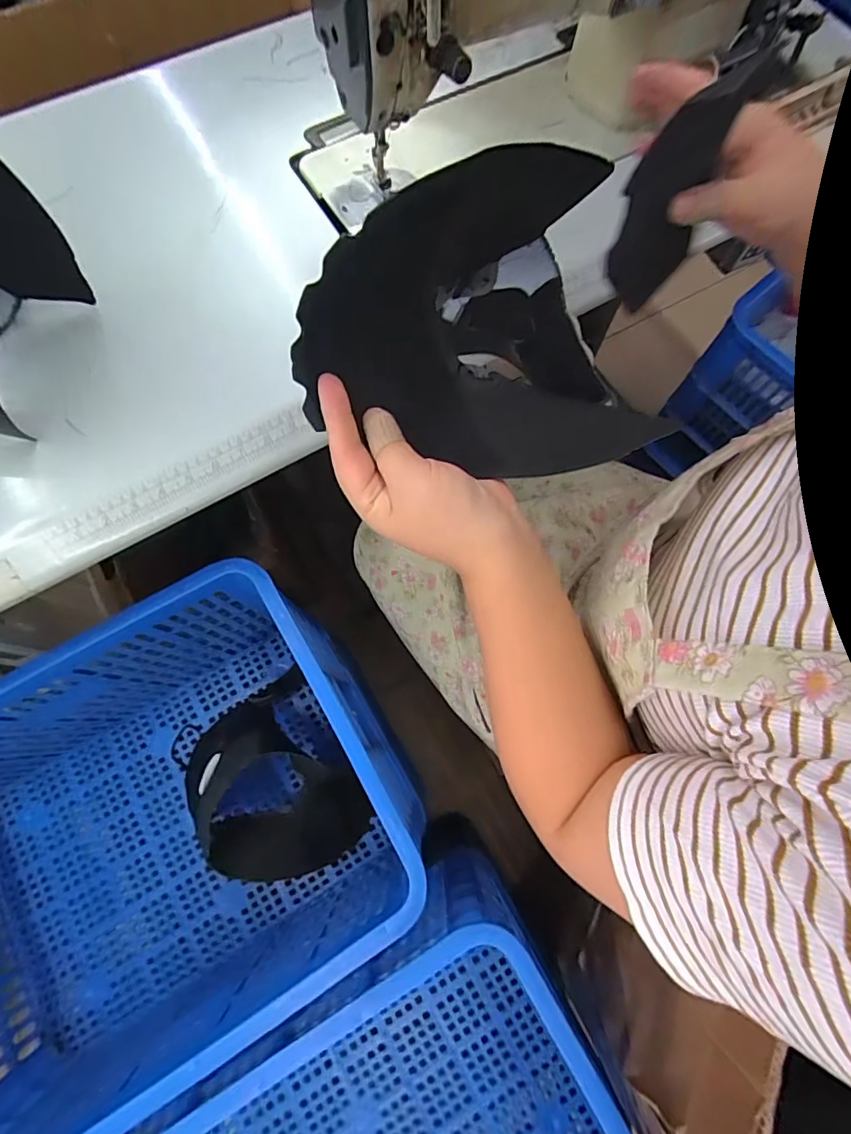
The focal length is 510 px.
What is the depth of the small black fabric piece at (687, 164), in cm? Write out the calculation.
Edge pixels: (773, 47), (622, 305)
True size ≈ 18.8 cm
Size in the image = sqrt((773 - 622)^2 + (305 - 47)^2) = 299 px
Distance from the camera = focal length * true size / size in the image = 510 * 18.8 / 299 = 32.1 cm
